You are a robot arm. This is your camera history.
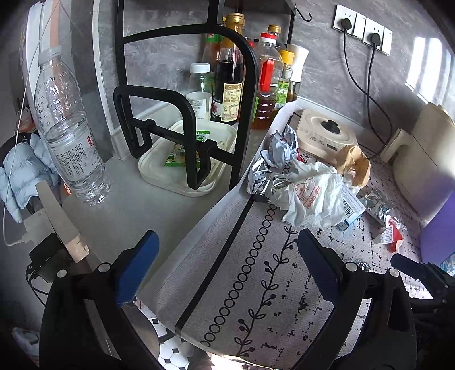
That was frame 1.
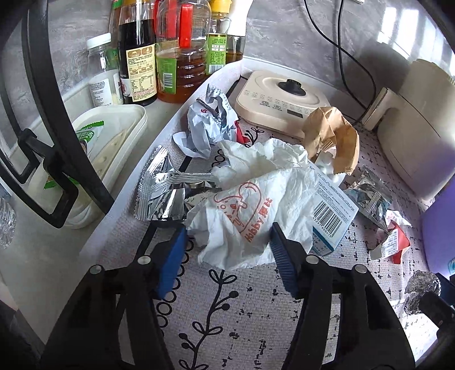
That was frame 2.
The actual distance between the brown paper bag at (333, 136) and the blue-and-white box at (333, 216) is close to 94 mm.
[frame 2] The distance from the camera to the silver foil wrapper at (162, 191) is 127 mm.
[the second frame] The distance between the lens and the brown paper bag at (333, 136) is 168 mm.
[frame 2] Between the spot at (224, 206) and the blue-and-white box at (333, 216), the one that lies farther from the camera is the blue-and-white box at (333, 216).
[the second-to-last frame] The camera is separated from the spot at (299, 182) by 213 mm.
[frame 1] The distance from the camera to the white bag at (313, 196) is 205 mm.
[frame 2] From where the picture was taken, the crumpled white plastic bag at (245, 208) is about 106 mm away.
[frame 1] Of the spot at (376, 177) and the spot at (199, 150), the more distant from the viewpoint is the spot at (376, 177).
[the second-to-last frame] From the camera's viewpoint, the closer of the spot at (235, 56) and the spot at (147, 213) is the spot at (147, 213).
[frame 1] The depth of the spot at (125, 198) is 221 mm.
